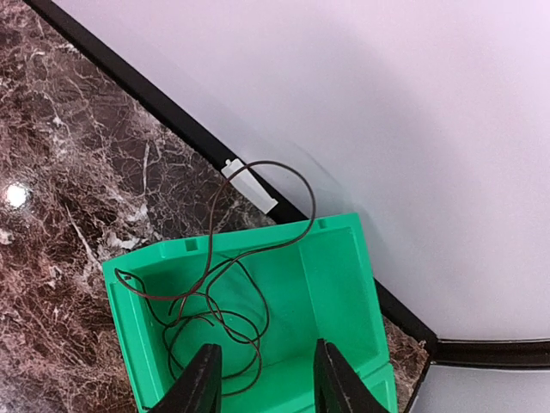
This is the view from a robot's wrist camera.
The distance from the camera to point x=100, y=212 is 8 inches.
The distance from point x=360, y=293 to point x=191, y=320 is 5 inches.
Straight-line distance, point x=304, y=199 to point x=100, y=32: 11 inches.
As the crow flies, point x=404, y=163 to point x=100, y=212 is 9 inches.
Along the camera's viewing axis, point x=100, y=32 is 10 inches out.
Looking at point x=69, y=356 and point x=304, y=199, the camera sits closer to point x=69, y=356.
